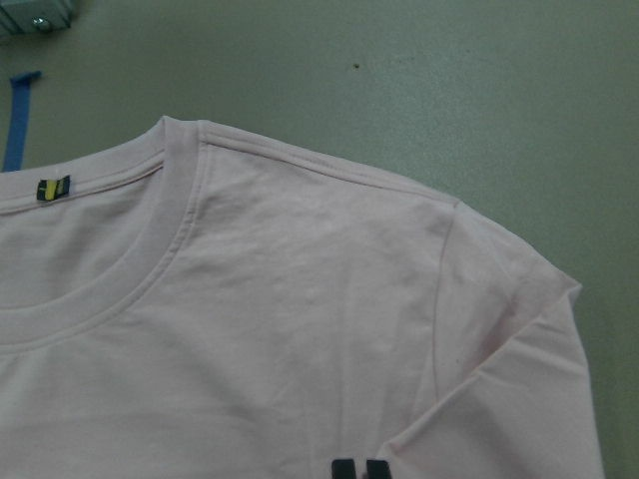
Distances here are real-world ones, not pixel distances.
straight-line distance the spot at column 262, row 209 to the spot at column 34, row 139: 5.2 in
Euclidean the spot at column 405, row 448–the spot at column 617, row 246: 5.2 in
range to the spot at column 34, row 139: 9.7 in
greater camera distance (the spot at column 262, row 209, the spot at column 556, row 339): The spot at column 262, row 209
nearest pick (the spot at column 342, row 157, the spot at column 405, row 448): The spot at column 405, row 448
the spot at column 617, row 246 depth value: 8.2 in
